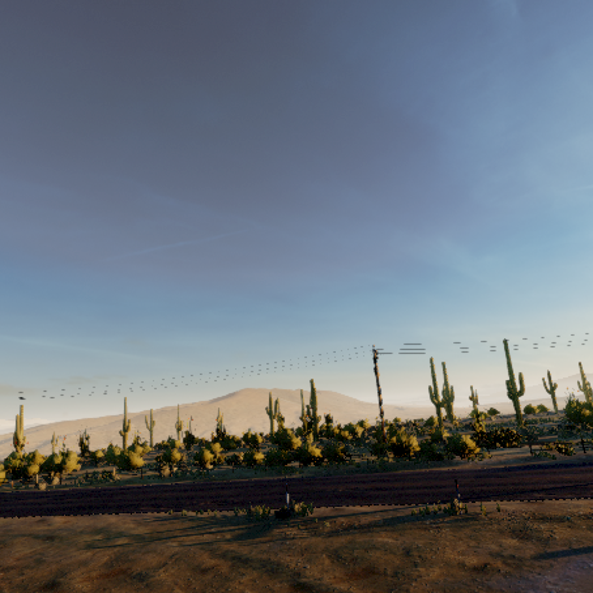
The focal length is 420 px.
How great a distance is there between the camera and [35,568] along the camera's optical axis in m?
12.2

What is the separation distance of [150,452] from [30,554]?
57242mm

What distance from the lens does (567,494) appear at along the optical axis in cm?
1562

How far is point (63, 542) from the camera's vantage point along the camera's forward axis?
583 inches

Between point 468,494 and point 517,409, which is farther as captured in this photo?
point 517,409

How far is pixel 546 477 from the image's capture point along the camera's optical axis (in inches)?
754

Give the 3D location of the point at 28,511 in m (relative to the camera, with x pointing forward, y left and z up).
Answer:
(21.10, 14.53, -11.75)

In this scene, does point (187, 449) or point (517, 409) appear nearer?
point (517, 409)

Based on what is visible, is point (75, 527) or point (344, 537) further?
point (75, 527)

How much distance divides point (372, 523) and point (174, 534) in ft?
23.8

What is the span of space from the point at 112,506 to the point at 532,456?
24.6 metres

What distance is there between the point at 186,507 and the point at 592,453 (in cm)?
2373

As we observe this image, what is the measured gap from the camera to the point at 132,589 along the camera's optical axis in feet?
33.0

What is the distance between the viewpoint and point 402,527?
13.3 m

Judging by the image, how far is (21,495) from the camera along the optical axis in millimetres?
27423

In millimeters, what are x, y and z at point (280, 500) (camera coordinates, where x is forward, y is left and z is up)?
(18570, 791, -9600)

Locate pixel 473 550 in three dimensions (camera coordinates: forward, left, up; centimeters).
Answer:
(1089, -473, -692)

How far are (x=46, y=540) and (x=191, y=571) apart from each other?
836 cm

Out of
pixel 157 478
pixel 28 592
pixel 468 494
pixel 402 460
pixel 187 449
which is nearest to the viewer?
pixel 28 592

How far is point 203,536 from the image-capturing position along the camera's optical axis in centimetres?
1416

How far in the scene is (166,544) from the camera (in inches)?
534

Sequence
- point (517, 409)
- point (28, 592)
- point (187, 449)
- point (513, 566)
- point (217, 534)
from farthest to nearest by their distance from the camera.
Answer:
point (187, 449) > point (517, 409) > point (217, 534) > point (28, 592) > point (513, 566)

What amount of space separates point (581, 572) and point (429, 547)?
3559 millimetres
